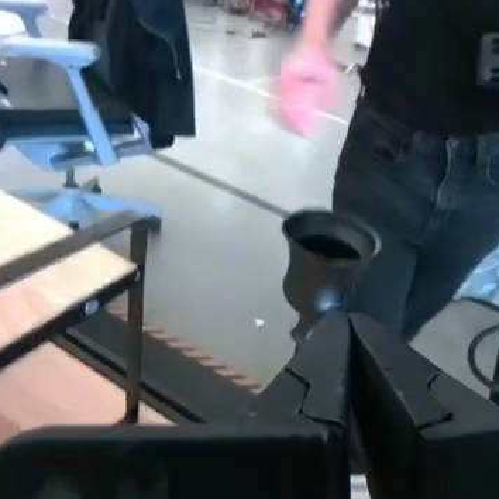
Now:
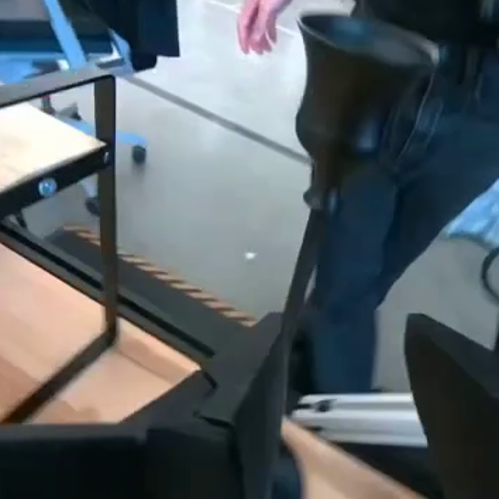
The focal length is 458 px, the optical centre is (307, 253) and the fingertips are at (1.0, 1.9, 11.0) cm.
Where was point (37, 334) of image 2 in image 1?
[66, 418]
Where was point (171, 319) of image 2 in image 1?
[184, 401]
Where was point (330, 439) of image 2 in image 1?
out of view
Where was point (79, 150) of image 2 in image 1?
[116, 273]
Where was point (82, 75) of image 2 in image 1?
[126, 222]
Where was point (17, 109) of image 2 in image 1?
[78, 252]
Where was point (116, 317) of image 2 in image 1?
[137, 402]
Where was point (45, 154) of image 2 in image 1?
[91, 279]
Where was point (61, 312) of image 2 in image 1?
[91, 399]
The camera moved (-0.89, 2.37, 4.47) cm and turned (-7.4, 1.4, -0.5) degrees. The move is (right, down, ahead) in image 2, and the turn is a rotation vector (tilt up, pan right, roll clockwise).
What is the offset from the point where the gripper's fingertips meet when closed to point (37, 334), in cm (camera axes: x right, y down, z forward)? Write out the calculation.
Same point in image 1: (66, 418)
Lens distortion: small
Without the rotation = (66, 418) rotated by (7.4, -1.4, 0.5) degrees = (60, 353)
Parallax in x = 60 - 37 = 23 px
Pixels from centre = 60 - 307 = -247 px
Depth = (focal length × move right - pixels from centre × move ahead) / parallax = (458 × (-0.89) - (-247) × 4.47) / 23 = (-407.62 - (-1104.09)) / 23 = 696.47 / 23 = 30.3 cm
Right of the camera ≈ -18.0 cm
Down from the camera ≈ 5.4 cm
From the fingertips = (right, down, depth) - fingertips = (-18.0, 5.4, 30.3) - (1.0, 1.9, 11.0) = (-19.0, 3.5, 19.3) cm
Would the fingertips close on that exact spot? no
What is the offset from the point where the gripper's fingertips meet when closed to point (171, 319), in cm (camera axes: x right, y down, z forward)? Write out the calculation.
Same point in image 1: (184, 401)
Lens distortion: small, but the shift is too small to rely on once the turn is undone
Depth by eye ≈ 30.0 cm
Right of the camera = (x - centre x) × depth / focal length = (171 - 307) × 30.0 / 458 = -8.9 cm
Down from the camera = (y - centre y) × depth / focal length = (319 - 253) × 30.0 / 458 = 4.3 cm
From the fingertips = (right, down, depth) - fingertips = (-8.9, 4.3, 30.0) - (1.0, 1.9, 11.0) = (-9.9, 2.4, 19.0) cm
Would the fingertips close on that exact spot? no
